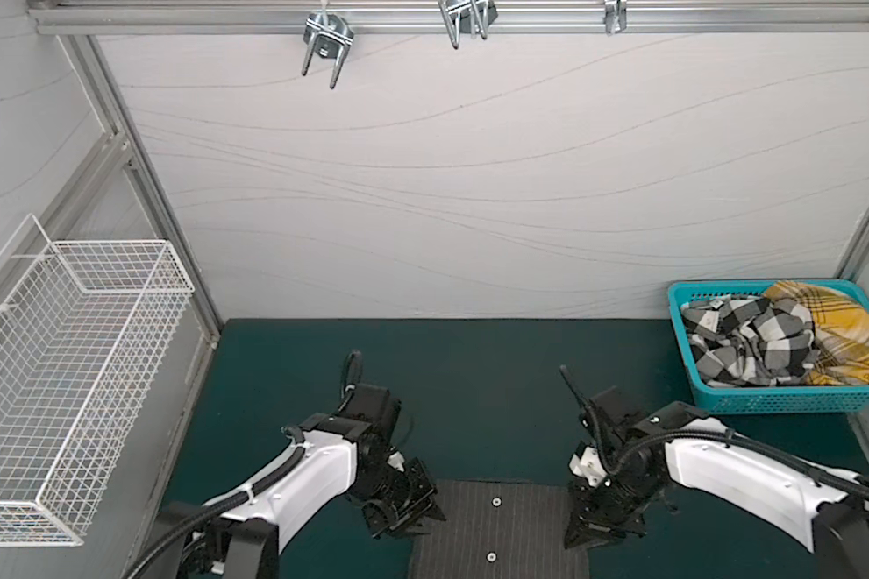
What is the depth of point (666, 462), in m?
0.665
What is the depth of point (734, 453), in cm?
60.6
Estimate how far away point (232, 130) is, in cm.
97.3
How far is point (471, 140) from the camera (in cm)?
97.0
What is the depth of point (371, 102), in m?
0.927
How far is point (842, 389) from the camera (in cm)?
105.0
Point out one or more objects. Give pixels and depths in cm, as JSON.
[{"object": "teal plastic laundry basket", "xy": [830, 400], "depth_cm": 105.9}, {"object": "yellow plaid shirt", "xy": [851, 351], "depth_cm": 105.5}, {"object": "black white checkered shirt", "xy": [737, 339], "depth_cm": 112.0}]
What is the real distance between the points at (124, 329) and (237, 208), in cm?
45.4
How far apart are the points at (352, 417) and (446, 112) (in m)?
0.486
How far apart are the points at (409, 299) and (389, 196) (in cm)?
22.5
